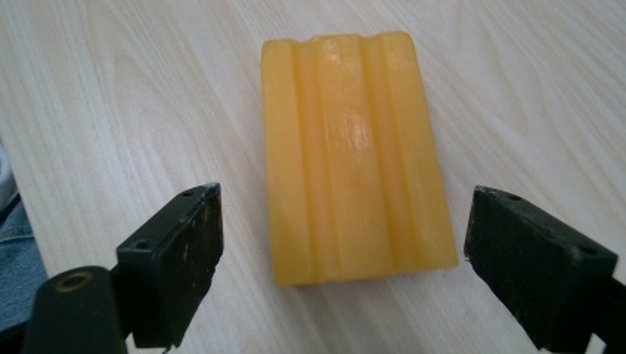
Query: Point to the block, then give the depth in inches. Format: JSON
Result: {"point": [355, 155], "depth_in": 5}
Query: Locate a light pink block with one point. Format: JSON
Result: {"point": null}
Query: Is the surface at x=412, y=98 less than 4 inches from the camera? Format: JSON
Result: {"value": false}
Query: Please tell me the depth of the surface at x=369, y=196 as seen from the camera. (in inches) Roughly is fine. Format: JSON
Result: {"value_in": 5}
